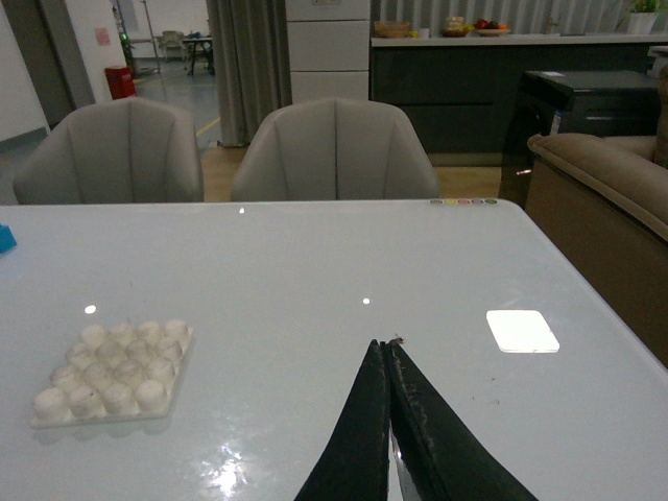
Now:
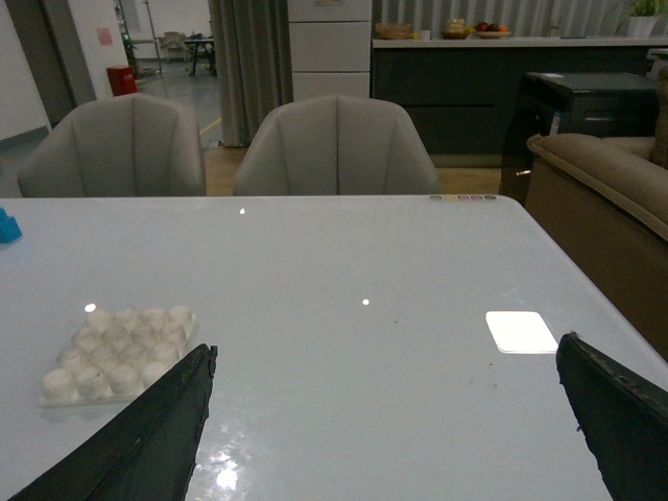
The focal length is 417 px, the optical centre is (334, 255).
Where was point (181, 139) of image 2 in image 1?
[177, 143]
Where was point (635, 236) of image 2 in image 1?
[637, 238]
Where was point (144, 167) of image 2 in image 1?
[141, 172]
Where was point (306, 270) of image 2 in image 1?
[304, 280]
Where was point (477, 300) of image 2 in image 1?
[478, 310]
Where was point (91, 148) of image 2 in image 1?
[87, 153]
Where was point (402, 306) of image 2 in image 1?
[402, 317]
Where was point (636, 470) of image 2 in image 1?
on the gripper
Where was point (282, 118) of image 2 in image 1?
[280, 122]
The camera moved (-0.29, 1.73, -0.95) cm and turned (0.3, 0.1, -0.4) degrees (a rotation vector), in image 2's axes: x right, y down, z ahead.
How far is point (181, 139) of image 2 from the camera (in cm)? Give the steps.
Same point in image 1: (177, 143)
Lens distortion: small
With the camera's turn undone = (177, 143) rotated by (-0.3, -0.1, 0.4) degrees = (177, 144)
Parallax in y = 144 − 139 = 5 px, too small to triangulate
Depth ≈ 101.3 cm
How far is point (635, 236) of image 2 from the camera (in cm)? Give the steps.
Same point in image 1: (637, 238)
Lens distortion: small
With the camera's turn undone = (637, 238) rotated by (-0.3, -0.1, 0.4) degrees = (636, 242)
Parallax in y = 242 − 236 = 6 px, too small to triangulate
Depth ≈ 107.1 cm
